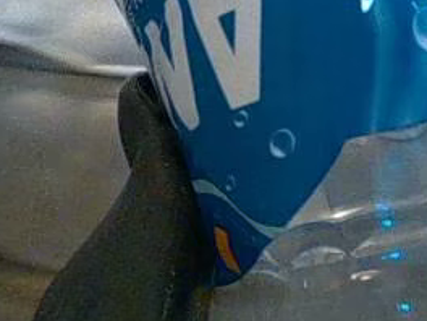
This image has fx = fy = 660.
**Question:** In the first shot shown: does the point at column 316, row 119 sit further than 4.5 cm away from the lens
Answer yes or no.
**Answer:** yes

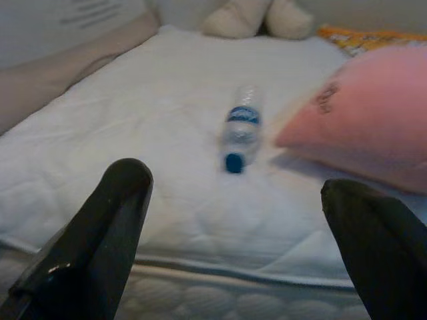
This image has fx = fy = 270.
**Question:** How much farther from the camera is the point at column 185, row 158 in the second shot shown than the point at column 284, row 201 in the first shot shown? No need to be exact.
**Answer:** 34 cm

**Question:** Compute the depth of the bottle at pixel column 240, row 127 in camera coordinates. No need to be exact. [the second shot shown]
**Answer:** 41 cm

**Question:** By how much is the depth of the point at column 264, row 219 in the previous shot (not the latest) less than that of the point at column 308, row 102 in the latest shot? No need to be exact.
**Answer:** 30 cm

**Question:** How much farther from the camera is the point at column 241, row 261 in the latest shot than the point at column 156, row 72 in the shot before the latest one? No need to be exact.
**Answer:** 25 cm

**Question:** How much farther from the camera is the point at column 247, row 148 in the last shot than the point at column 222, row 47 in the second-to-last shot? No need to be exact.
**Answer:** 35 cm

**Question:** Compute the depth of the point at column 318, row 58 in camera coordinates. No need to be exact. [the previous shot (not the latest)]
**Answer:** 7 cm

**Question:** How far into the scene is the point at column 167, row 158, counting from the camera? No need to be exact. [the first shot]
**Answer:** 8 cm

